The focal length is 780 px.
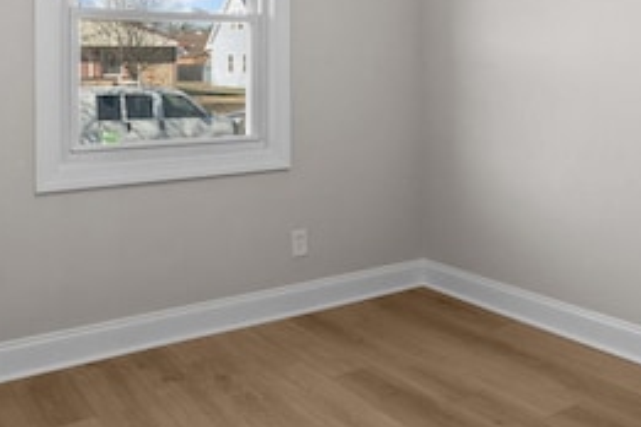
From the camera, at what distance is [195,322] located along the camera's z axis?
3734 mm

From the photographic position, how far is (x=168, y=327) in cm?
368

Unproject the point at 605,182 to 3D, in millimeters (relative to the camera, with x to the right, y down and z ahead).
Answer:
(1206, -125, 3198)

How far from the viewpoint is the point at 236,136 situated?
3.87 meters

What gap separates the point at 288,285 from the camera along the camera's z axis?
3.98 meters

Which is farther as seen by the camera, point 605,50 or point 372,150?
point 372,150

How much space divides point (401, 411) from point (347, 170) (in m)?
1.52

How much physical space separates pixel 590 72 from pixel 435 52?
1.07m

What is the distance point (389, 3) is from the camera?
405 cm

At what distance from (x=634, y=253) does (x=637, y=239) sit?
6 cm

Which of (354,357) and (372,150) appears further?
(372,150)

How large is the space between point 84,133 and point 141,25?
530mm

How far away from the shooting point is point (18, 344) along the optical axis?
3.38 meters

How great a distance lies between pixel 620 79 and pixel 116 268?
2.26 meters

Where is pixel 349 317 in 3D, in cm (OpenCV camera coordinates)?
(16, 48, 390)

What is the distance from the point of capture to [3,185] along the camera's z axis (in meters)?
3.28

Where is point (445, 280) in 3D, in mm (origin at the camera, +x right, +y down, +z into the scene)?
(680, 351, 4228)

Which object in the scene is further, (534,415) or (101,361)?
(101,361)

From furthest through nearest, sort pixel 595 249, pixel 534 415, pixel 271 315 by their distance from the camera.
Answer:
pixel 271 315
pixel 595 249
pixel 534 415

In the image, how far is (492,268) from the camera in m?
3.91

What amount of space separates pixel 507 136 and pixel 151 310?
5.86 ft

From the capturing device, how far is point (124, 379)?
131 inches

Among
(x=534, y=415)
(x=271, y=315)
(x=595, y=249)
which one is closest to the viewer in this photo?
(x=534, y=415)
